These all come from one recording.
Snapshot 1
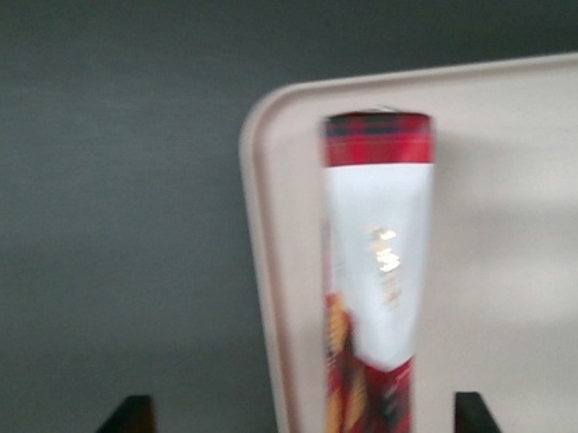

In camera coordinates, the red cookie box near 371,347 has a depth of 19.1cm.
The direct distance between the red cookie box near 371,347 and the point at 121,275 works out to 18.2cm.
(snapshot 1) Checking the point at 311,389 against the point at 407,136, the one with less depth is the point at 407,136.
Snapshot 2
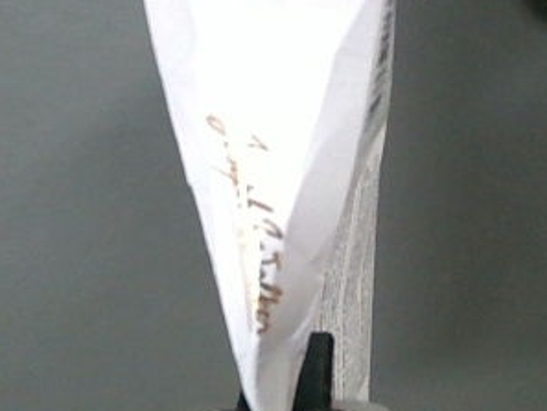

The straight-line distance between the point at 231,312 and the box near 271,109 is 3.5cm.
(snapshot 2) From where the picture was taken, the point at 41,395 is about 37.6cm away.
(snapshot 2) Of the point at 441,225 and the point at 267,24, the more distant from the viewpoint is the point at 441,225.
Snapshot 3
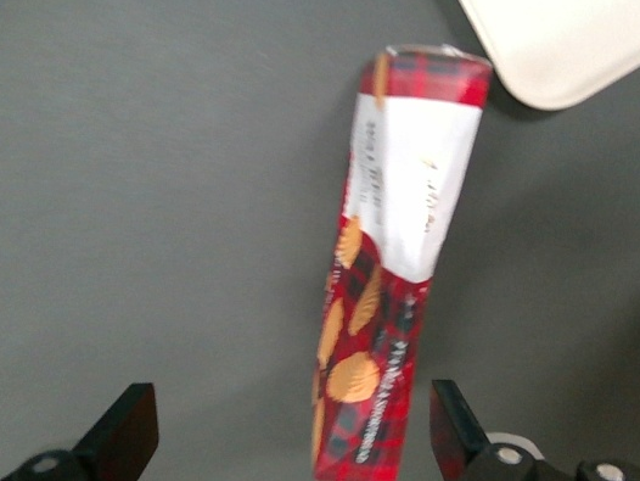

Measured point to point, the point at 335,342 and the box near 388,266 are 8.4cm apart.
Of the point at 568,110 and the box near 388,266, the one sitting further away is the point at 568,110.
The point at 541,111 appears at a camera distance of 27.7cm.
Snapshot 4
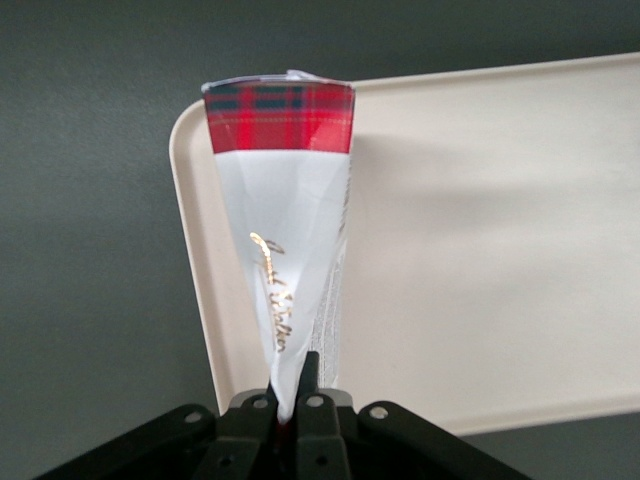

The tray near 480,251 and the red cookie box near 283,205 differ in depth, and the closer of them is the red cookie box.
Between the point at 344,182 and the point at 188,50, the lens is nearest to the point at 344,182.
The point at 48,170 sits 25.6cm from the camera.
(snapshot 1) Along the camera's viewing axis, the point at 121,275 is 32.1cm out.
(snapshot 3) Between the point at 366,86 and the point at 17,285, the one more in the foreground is the point at 366,86.
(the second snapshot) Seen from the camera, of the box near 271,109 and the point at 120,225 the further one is the point at 120,225.
